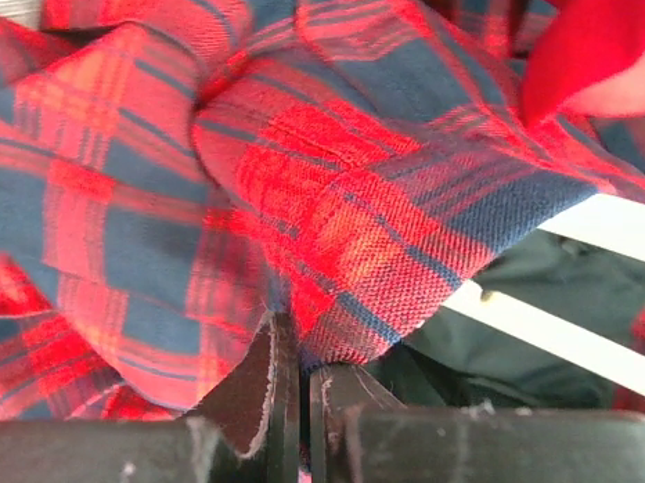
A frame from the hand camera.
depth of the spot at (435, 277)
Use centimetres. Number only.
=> 11.3
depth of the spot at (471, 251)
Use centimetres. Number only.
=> 11.5
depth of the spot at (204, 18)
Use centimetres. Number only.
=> 21.7
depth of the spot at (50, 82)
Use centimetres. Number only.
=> 21.0
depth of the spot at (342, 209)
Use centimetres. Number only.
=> 13.1
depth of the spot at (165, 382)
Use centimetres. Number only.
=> 24.1
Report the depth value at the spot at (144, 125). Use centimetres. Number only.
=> 21.3
